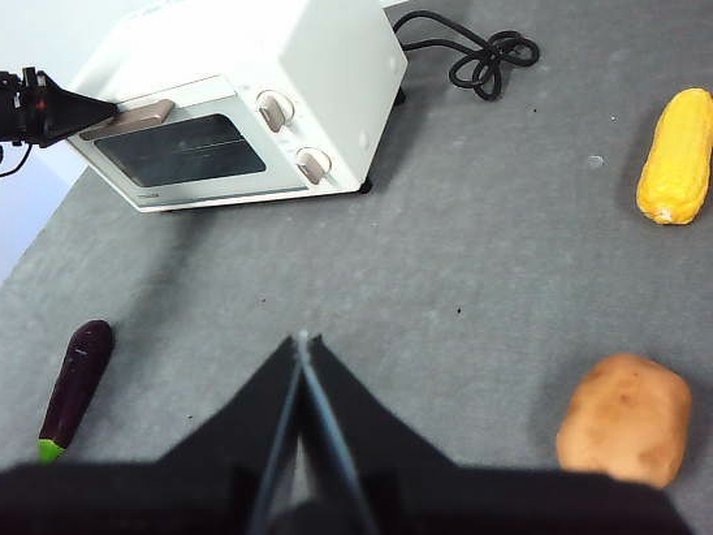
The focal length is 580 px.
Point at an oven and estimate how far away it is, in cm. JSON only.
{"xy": [258, 82], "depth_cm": 52.7}
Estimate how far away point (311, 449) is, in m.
0.11
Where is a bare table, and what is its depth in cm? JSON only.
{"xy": [453, 263], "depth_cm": 52.5}
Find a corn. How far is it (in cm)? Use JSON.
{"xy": [675, 158], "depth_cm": 43.7}
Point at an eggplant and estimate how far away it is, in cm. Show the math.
Location: (77, 375)
Opposite edges: (53, 384), (91, 397)
Size in the image = sqrt((91 - 53)^2 + (397 - 384)^2) = 40 px
True size ≈ 4.3 cm
Distance = focal length * true size / size in the image = 580 * 4.3 / 40 = 62.4 cm
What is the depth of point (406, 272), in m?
0.55
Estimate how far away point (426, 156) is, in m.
0.63
